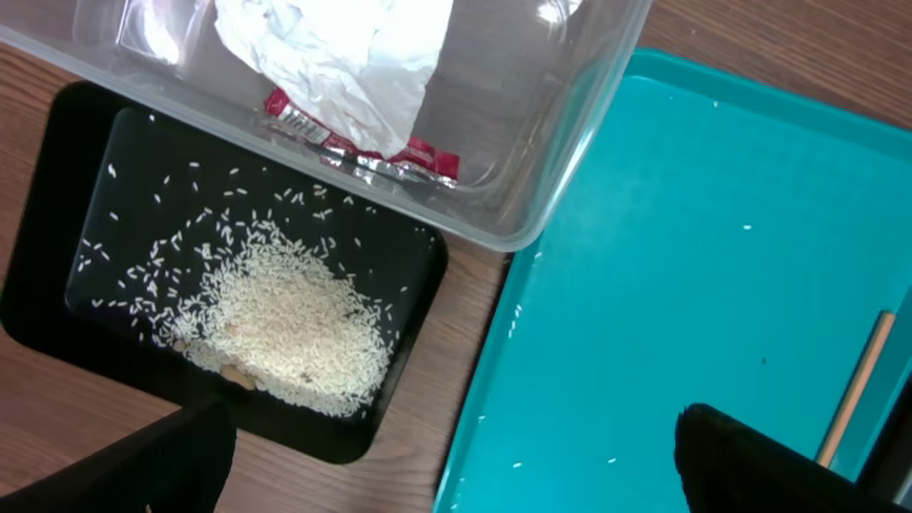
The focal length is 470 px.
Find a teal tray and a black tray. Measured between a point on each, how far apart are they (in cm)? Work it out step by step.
Teal tray: pixel (714, 270), depth ≈ 33.8 cm
Black tray: pixel (52, 321), depth ≈ 34.1 cm
Difference in the image plane ≈ 49.2 cm
Depth difference = 34.1 - 33.8 = 0.3 cm
Straight-line distance = √(difference in the image plane² + depth difference²) = √(49.2² + 0.3²) = 49.2 cm
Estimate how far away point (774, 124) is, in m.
0.320
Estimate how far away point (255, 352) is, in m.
0.352
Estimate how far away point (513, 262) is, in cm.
33.1
